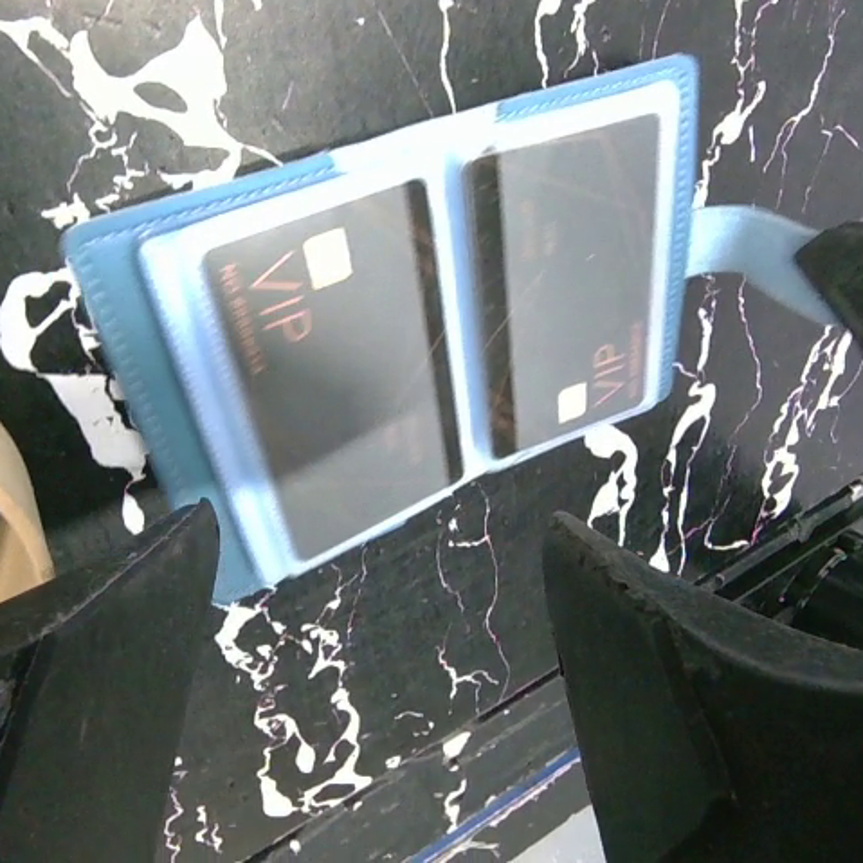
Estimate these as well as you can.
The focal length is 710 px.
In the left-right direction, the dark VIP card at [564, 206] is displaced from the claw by 4.6 cm right.
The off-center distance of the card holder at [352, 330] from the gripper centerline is 0.6 cm left.
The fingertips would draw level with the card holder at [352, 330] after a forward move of 4.3 cm.
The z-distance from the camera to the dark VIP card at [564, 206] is 17.4 cm.
